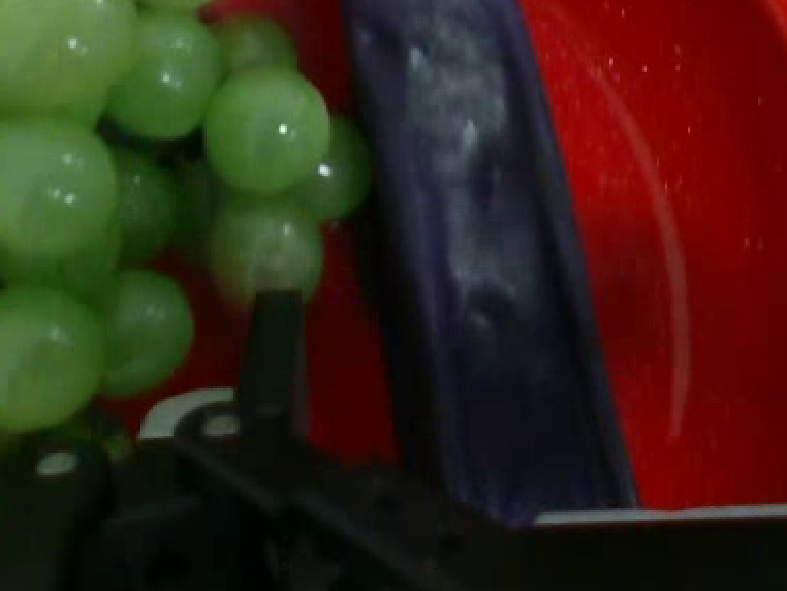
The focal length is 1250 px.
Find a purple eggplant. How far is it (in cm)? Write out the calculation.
Pixel: (445, 151)
Edge pixels: (357, 112), (541, 72)
Span in pixels = sqrt((541 - 357)^2 + (112 - 72)^2) = 188 px
True span: about 3.2 cm
Depth = focal length * true span / span in pixels = 1250 * 3.2 / 188 = 21.3 cm
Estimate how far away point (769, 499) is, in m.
0.223
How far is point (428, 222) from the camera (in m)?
0.205
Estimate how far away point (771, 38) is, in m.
0.218
